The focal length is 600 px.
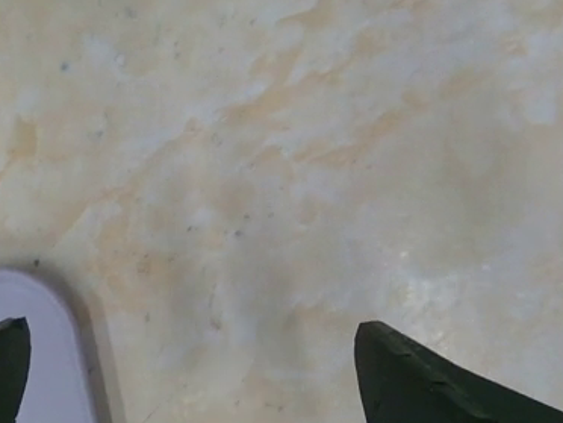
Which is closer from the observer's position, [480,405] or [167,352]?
[480,405]

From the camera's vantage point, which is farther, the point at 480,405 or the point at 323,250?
the point at 323,250

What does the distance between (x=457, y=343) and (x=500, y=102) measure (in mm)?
100

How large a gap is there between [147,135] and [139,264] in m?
0.057

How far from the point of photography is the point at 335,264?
253 millimetres

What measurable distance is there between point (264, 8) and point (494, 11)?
0.095 m

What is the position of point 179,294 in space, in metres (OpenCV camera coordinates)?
(-0.044, 0.036, 0.252)

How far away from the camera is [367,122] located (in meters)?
0.258

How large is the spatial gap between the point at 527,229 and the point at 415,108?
0.220ft

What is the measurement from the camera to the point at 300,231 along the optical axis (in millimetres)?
254

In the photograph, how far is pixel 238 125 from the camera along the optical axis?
259mm

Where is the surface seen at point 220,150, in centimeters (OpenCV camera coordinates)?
(-2.7, -2.6, 25.8)

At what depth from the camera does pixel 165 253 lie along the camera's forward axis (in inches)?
9.99

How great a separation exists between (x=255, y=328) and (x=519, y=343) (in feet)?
0.353

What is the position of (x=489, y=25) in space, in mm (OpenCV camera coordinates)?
(85, -76, 262)

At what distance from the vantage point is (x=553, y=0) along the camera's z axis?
26.3cm

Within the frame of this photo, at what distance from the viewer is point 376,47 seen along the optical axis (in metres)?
0.261

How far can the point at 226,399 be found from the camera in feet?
0.815

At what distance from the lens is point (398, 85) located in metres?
0.260

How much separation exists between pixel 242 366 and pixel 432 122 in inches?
5.08

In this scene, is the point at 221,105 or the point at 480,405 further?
the point at 221,105
